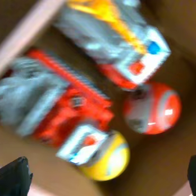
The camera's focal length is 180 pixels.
Prompt: depth of the red ball at 152,109
Response: 0.181m.

Prompt: In which lateral direction, left or right, does the red ball at 152,109 sit relative to the gripper?
Response: Right.

